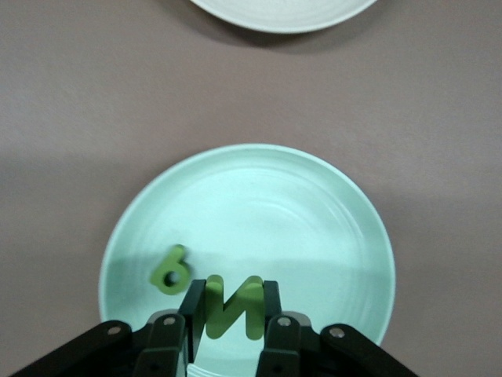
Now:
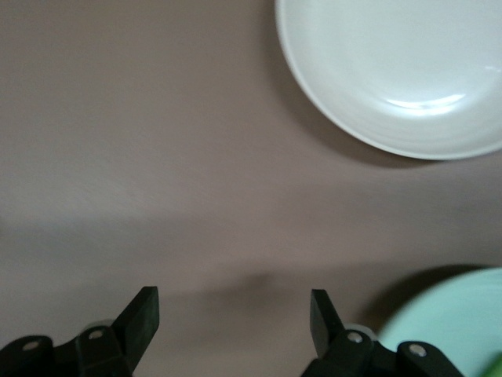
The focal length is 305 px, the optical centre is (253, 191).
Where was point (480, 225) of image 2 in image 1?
[302, 126]
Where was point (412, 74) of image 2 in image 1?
out of view
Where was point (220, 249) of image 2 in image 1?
[35, 94]
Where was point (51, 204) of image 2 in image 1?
out of view
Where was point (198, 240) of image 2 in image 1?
[10, 79]
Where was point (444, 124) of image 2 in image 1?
[287, 16]
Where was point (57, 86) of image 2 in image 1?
out of view
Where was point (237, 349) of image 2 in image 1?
[38, 202]
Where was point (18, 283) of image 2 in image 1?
out of view
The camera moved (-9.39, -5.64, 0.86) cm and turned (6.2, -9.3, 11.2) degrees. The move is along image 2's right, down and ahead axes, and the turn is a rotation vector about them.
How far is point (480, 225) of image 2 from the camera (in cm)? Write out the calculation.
In image 1: (302, 126)
Lens distortion: small
With the camera's turn undone = (302, 126) rotated by (-6.2, 9.3, -11.2) degrees = (342, 145)
Parallax in x = 342 - 480 = -138 px
Pixels from centre = 342 - 253 = 89 px
Depth = (focal length * move right - pixels from centre * move ahead) / parallax = (305 * (-9.39) - 89 * 0.86) / (-138) = (-2863.95 - 76.54) / (-138) = -2940.49 / (-138) = 21.3 cm
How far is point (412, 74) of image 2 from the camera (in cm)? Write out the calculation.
In image 1: out of view, so can't triangulate
Estimated depth ≈ 21.2 cm
